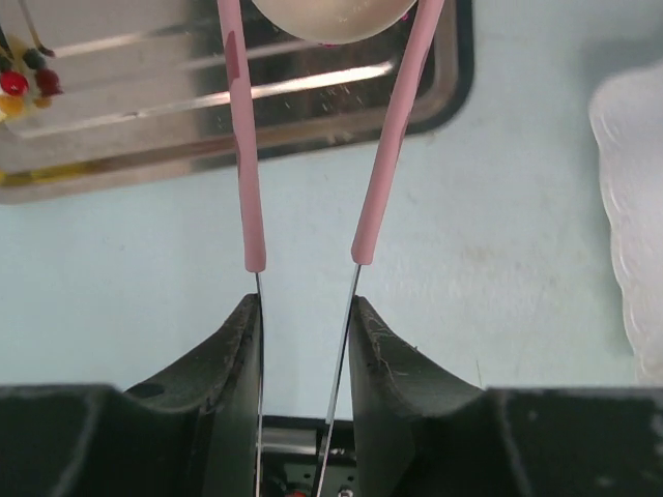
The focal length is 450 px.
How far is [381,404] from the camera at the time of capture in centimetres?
6.9

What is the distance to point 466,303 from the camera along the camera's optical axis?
34.9 centimetres

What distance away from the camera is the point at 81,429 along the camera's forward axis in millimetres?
33

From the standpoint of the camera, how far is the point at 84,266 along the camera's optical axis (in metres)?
0.333

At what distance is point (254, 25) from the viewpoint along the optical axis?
269 mm

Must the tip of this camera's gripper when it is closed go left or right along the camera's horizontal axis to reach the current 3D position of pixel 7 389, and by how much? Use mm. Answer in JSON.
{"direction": "left", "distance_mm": 18}

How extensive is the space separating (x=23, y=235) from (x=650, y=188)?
1.476 ft

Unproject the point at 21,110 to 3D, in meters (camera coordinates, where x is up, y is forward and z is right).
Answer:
(0.092, 0.286, -0.206)

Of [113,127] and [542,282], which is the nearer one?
[113,127]

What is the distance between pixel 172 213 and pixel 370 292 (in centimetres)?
15.8

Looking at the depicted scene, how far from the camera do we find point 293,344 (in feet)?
1.189

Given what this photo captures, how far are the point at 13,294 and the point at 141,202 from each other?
13.8 cm

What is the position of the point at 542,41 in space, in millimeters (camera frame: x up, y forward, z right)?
(127, 275, 129)

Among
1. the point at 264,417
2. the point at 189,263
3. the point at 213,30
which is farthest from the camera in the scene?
the point at 264,417

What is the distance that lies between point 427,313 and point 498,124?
14.8 cm

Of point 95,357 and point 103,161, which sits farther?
point 95,357

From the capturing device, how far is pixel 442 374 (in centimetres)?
8.3

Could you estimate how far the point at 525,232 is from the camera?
32.5 centimetres

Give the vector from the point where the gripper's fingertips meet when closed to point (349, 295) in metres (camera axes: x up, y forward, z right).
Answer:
(-0.018, 0.194, 0.021)

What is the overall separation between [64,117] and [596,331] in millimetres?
423

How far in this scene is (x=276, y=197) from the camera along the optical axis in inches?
12.33

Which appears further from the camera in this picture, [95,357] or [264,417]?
[264,417]

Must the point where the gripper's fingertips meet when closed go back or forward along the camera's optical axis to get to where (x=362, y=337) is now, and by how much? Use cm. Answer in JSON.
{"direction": "back", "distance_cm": 4.6}

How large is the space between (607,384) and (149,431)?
16.94 inches

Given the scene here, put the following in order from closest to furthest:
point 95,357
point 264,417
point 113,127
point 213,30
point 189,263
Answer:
1. point 213,30
2. point 113,127
3. point 189,263
4. point 95,357
5. point 264,417

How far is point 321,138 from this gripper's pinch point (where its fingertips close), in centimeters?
16.5

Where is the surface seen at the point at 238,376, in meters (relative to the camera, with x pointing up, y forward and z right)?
(-0.023, 0.080, -0.017)
